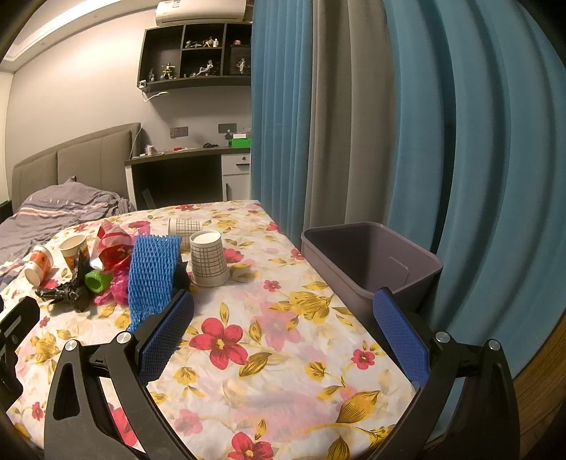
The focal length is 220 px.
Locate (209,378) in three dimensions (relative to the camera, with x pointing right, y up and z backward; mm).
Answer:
(-77, -156, -185)

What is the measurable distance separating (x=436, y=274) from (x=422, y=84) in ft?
1.21

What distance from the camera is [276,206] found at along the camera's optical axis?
3.461 feet

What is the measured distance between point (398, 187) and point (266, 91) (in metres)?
0.93

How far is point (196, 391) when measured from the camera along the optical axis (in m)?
0.17

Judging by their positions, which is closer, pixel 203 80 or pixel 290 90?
pixel 290 90

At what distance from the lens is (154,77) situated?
1272 mm

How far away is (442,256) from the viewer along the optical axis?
1.114 feet

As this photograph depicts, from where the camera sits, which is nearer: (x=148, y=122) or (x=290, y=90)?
(x=290, y=90)

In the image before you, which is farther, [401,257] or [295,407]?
[401,257]

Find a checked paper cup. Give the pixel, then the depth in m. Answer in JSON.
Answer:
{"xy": [208, 258], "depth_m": 0.322}

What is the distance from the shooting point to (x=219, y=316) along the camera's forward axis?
27.6 cm

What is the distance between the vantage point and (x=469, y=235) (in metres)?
0.26

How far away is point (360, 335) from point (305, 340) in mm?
72

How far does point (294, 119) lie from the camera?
0.68 metres

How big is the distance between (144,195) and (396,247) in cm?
170.0

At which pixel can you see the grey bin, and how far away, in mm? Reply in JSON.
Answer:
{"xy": [371, 262], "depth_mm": 526}

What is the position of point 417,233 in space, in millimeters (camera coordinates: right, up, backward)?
(286, -4, -404)

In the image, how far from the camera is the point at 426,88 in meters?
0.28
